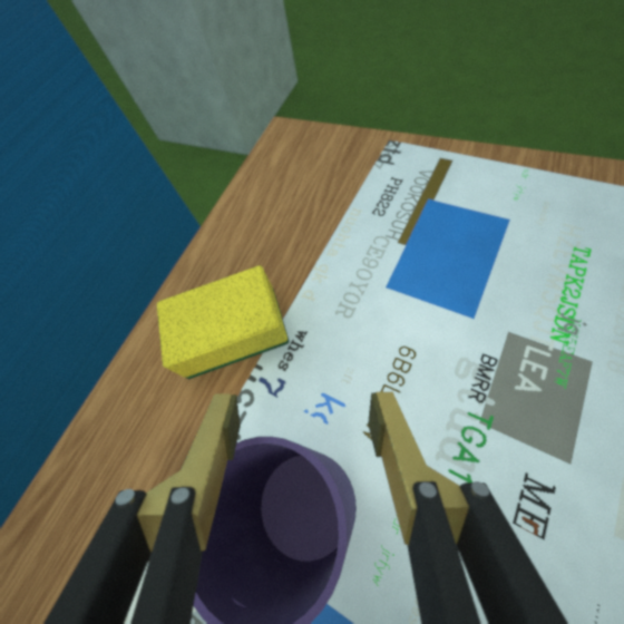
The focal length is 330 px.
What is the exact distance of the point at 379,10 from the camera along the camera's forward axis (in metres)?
2.08

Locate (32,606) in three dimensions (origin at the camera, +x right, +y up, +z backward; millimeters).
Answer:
(-189, -199, -222)

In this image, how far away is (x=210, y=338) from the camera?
0.808 feet

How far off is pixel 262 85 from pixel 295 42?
76.8 centimetres

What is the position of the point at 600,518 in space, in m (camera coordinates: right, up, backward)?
(0.172, -0.124, -0.196)

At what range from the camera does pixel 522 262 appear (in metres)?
0.28

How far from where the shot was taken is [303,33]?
2096mm

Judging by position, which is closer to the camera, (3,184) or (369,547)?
(369,547)

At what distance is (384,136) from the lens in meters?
0.37

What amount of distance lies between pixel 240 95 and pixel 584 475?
173.2 centimetres

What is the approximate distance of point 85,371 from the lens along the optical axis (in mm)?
619

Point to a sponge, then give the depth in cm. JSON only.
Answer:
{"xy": [220, 323], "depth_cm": 25.1}

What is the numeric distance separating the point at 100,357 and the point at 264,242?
507 mm

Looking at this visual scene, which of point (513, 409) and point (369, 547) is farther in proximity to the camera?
point (513, 409)

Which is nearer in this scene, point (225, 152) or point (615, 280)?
point (615, 280)

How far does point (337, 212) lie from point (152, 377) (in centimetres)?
23.2

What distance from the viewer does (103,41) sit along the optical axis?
1.40 m

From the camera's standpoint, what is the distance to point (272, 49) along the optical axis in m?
1.58

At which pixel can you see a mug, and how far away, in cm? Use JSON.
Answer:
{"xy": [275, 535], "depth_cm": 21.4}
